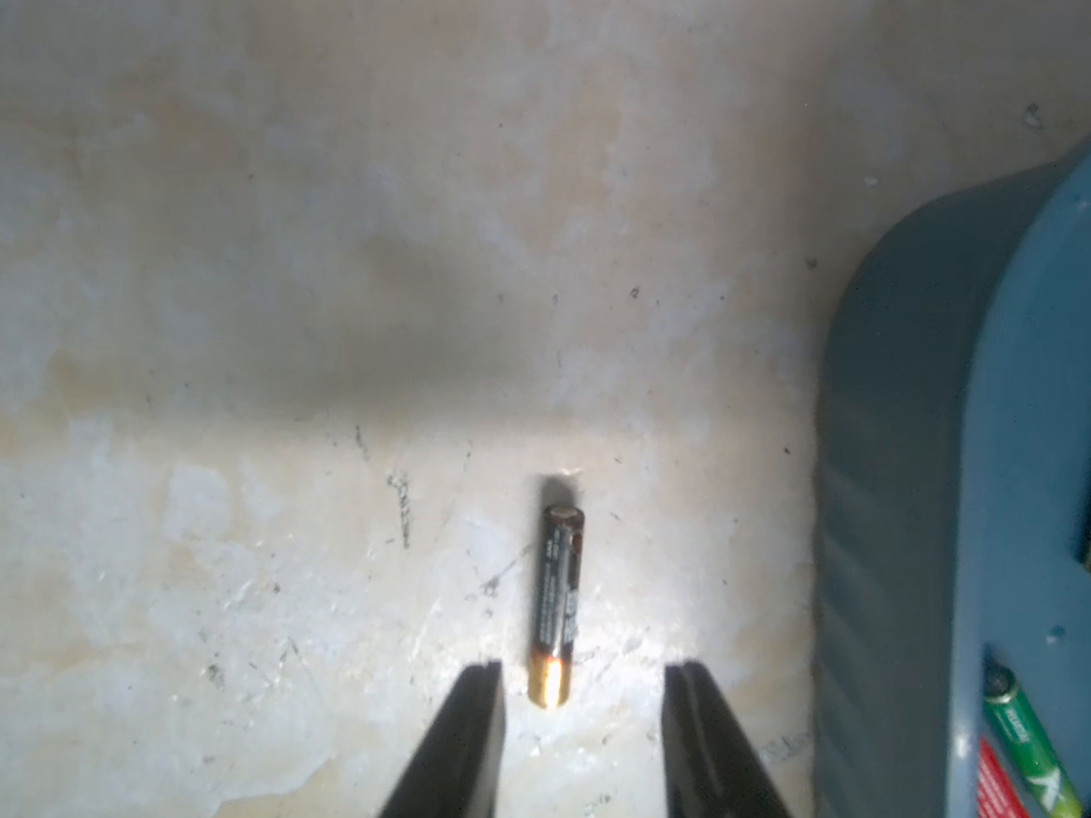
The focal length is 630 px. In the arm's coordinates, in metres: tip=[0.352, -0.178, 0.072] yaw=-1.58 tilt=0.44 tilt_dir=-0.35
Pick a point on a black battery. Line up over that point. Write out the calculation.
Black battery: at (558, 601)
Where the gripper would land: (567, 561)
Offset right in the picture ≈ -0.002 m
Offset up in the picture ≈ -0.009 m
Picture right, in the arm's axes = (cos(yaw), sin(yaw)) = (cos(-1.58), sin(-1.58)) = (-0.009, -1.000)
Picture up, in the arm's axes = (-sin(yaw), cos(yaw)) = (1.000, -0.009)
Move = offset right × picture right + offset up × picture up = -0.002 × (-0.009, -1.000) + (-0.009) × (1.000, -0.009) = (-0.009, 0.002) m
New position = tip + move = (0.352, -0.178) + (-0.009, 0.002) = (0.343, -0.176) m
Length of the move = √((-0.009)² + 0.002²) = 0.009 m
Lined up before the move (within 0.02 m)? 0.009 < 0.02, so yes
